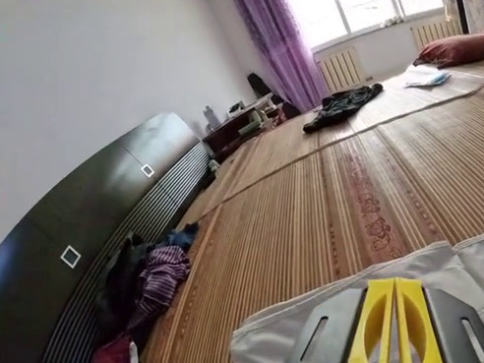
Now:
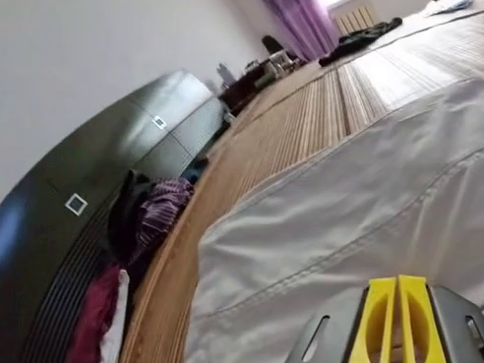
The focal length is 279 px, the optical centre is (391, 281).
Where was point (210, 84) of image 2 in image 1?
[195, 126]
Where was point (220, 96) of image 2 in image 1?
[205, 140]
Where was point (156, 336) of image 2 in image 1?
out of view
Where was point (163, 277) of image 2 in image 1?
[176, 357]
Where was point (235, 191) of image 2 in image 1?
[237, 286]
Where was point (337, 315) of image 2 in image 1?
moved
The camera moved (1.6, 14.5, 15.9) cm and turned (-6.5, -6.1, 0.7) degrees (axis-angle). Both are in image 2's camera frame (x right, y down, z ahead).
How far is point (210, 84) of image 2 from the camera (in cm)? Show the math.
Match in image 1: (195, 126)
Lens distortion: too large to triangulate
Depth ≈ 184.6 cm
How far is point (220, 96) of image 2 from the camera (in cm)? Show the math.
Match in image 1: (205, 140)
Lens distortion: too large to triangulate
Depth ≈ 188.2 cm
